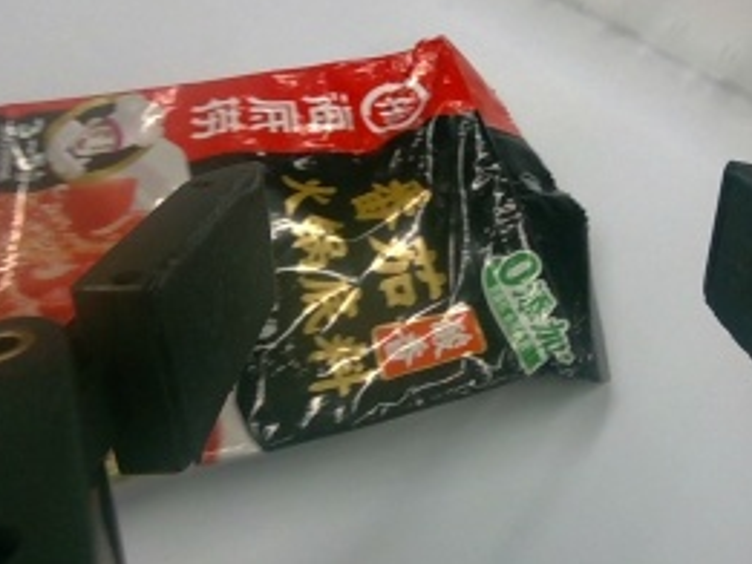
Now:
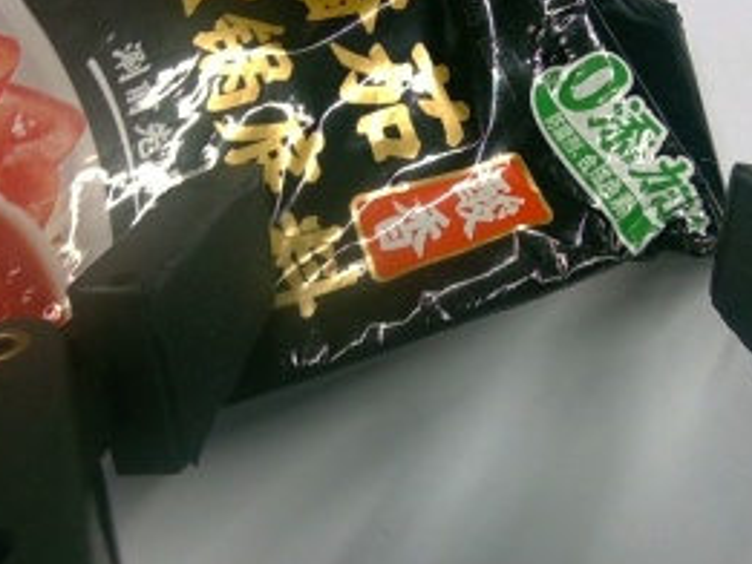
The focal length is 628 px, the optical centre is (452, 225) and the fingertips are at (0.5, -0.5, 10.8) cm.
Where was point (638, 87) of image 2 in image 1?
[544, 274]
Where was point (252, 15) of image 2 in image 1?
[325, 215]
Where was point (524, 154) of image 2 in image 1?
[475, 307]
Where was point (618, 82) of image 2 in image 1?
[532, 270]
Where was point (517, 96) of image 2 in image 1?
[475, 270]
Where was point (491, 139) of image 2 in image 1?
[457, 297]
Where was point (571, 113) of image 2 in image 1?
[504, 286]
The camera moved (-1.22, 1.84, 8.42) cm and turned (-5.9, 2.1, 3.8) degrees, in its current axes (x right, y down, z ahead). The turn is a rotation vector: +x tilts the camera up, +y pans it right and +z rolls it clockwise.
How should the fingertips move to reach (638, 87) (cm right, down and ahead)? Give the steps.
Same point in image 1: (544, 274)
Lens distortion: small
Without the rotation = (544, 274) rotated by (5.9, -2.1, -3.8) degrees = (521, 204)
Shift in x = 521 - 638 = -117 px
Pixels from centre = 521 - 452 = 69 px
Depth = (focal length · move right - pixels from centre · move ahead) / shift = (628 · (-1.22) - 69 · 8.42) / (-117) = (-766.16 - 580.98) / (-117) = -1347.14 / (-117) = 11.5 cm
Right of the camera = (x - centre x) · depth / focal length = (638 - 452) · 11.5 / 628 = 3.4 cm
Down from the camera = (y - centre y) · depth / focal length = (87 - 225) · 11.5 / 628 = -2.5 cm
From the fingertips = (right, down, depth) - fingertips = (3.4, -2.5, 11.5) - (0.5, -0.5, 10.8) = (2.9, -2.0, 0.7) cm
Between the fingers? maybe
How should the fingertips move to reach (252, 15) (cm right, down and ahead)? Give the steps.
Same point in image 1: (325, 215)
Lens distortion: small
Without the rotation = (325, 215) rotated by (5.9, -2.1, -3.8) degrees = (297, 159)
Shift in y = 159 - 15 = 144 px
Pixels from centre = 159 - 225 = -66 px
Depth = (focal length · move down - pixels from centre · move ahead) / shift = (628 · 1.84 - (-66) · 8.42) / 144 = (1155.52 - (-555.72)) / 144 = 1711.24 / 144 = 11.9 cm
Right of the camera = (x - centre x) · depth / focal length = (252 - 452) · 11.9 / 628 = -3.8 cm
Down from the camera = (y - centre y) · depth / focal length = (15 - 225) · 11.9 / 628 = -4.0 cm
From the fingertips = (right, down, depth) - fingertips = (-3.8, -4.0, 11.9) - (0.5, -0.5, 10.8) = (-4.3, -3.5, 1.1) cm
Between the fingers? no
